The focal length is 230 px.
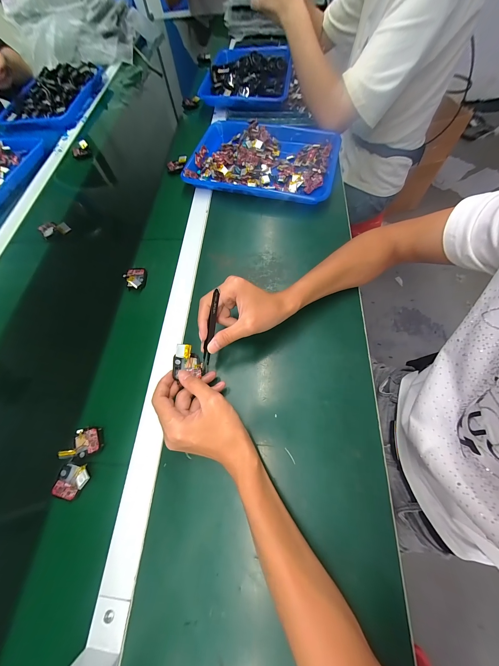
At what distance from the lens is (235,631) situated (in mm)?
243

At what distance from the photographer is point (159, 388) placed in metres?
0.282

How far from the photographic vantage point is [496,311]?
0.242m

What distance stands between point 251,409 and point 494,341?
0.970 ft

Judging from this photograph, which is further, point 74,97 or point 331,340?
point 74,97

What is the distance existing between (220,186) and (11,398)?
1114mm

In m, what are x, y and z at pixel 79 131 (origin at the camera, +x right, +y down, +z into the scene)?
(-0.511, -0.606, 0.686)

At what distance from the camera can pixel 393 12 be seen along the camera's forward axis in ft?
1.428

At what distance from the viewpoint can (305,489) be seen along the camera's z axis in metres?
0.289

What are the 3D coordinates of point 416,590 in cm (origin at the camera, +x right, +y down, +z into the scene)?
(61.0, 94.2, 83.5)

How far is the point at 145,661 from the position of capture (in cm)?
23.7

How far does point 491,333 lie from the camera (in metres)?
0.251

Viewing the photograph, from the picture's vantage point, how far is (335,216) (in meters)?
0.483

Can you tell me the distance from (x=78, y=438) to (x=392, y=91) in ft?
2.887

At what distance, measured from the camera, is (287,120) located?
0.620m

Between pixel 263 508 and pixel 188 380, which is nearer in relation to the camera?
pixel 263 508

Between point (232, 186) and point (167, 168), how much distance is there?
0.203 m

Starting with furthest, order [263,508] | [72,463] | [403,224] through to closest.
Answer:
[403,224]
[72,463]
[263,508]

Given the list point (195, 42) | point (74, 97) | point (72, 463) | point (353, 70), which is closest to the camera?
point (72, 463)

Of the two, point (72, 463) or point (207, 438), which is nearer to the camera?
point (207, 438)

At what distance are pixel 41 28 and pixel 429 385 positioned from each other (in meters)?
1.486

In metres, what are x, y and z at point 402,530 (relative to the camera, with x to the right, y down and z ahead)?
(0.284, 0.367, 0.425)

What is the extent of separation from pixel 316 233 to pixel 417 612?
1.301 metres
